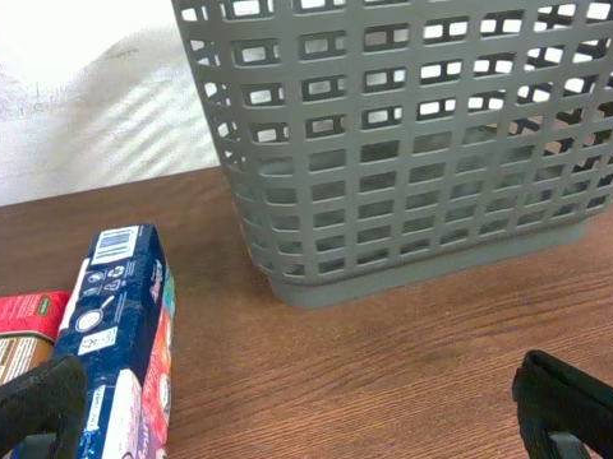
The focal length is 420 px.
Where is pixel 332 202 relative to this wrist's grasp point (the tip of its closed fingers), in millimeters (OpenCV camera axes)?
(16, -52, 178)

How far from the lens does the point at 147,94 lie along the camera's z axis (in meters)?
0.545

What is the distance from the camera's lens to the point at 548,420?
80 mm

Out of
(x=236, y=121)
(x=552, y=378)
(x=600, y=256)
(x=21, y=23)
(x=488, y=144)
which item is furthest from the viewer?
(x=21, y=23)

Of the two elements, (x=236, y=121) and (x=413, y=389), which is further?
(x=413, y=389)

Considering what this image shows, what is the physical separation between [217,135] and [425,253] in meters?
0.187

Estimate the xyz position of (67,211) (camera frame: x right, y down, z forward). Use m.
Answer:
(-0.310, -0.024, 0.540)

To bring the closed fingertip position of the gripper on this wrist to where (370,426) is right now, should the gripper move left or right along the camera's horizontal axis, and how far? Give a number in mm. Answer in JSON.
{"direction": "right", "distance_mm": 40}

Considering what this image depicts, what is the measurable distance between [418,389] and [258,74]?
225mm

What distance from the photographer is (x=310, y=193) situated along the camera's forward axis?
0.271m

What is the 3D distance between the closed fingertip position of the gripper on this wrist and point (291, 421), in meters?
0.197

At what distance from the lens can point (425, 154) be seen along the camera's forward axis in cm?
26.7

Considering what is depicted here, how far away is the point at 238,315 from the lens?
0.355 meters

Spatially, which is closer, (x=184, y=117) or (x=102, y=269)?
(x=102, y=269)

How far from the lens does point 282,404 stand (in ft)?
0.918

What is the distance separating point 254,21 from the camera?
0.644 feet

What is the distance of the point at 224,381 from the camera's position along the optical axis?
29.9 centimetres

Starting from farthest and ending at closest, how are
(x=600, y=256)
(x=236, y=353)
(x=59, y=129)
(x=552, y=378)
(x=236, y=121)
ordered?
(x=59, y=129) → (x=600, y=256) → (x=236, y=353) → (x=236, y=121) → (x=552, y=378)

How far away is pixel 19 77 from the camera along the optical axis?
0.497 meters

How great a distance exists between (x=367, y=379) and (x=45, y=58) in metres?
0.511

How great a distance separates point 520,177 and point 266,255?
0.205 metres

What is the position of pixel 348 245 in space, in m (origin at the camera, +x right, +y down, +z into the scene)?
(0.031, 0.012, 0.304)

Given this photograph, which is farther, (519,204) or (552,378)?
(519,204)

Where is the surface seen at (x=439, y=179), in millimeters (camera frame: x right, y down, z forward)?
(93, -35, 288)

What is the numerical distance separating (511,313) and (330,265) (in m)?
0.153

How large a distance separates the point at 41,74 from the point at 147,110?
12.3 centimetres

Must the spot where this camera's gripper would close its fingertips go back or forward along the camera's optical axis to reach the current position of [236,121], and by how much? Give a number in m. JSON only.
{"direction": "forward", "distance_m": 0.145}
